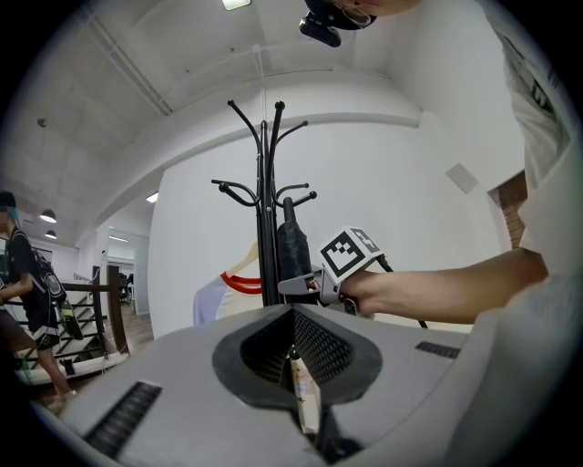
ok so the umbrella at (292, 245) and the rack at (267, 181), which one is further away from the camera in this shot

rack

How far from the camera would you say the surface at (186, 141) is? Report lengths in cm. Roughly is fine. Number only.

97

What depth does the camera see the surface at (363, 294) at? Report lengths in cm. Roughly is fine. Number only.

19

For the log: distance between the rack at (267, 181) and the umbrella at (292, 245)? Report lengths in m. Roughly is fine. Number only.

0.19

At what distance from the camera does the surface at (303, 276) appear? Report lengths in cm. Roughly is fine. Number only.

24

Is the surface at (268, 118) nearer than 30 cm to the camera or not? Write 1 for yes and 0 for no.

0

